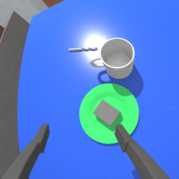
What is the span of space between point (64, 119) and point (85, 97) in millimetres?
108

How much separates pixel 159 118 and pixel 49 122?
1.202 ft

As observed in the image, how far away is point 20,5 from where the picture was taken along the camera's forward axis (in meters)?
0.976

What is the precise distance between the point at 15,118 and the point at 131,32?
662 mm

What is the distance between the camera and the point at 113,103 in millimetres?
322

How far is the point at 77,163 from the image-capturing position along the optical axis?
31.6cm

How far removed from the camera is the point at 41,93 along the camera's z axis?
1.360ft

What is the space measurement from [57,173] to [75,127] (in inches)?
8.01

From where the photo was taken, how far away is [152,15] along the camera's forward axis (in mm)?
338

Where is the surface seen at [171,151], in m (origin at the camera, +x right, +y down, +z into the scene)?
(0.251, 0.183, 0.239)

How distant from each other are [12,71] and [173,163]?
0.807 m

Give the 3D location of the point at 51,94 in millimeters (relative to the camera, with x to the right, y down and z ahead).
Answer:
(-140, 18, 398)

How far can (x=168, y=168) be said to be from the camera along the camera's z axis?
0.227 meters

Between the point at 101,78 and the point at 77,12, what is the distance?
36.5cm

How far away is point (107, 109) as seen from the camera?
0.974 ft

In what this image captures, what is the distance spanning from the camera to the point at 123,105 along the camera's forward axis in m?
0.312

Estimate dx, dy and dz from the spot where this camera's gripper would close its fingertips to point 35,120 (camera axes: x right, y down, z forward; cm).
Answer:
(-20.6, 7.3, 25.9)

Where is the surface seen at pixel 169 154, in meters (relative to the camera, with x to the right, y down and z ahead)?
(0.247, 0.192, 0.238)

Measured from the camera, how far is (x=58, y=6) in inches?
20.37
